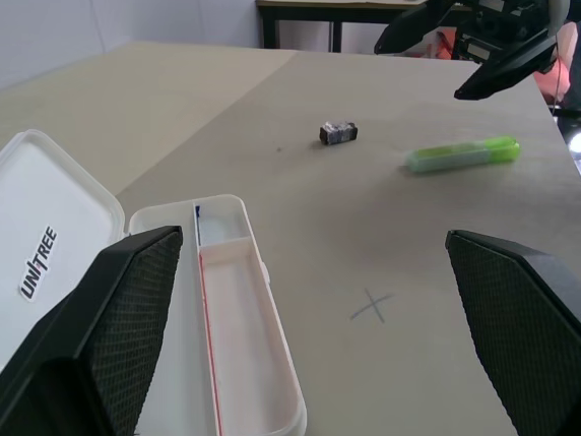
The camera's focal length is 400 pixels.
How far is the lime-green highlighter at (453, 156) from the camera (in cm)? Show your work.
Physical size ≈ 11.2 cm
Endpoints: (405, 163), (519, 147)
Size in pixels = √((519 - 405)² + (163 - 147)²) = 115 px
Distance = focal length · physical size / size in pixels = 400 · 11.2 / 115 = 39.0 cm
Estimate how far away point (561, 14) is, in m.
0.273
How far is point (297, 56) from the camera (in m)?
0.726
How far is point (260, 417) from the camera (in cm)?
18.4
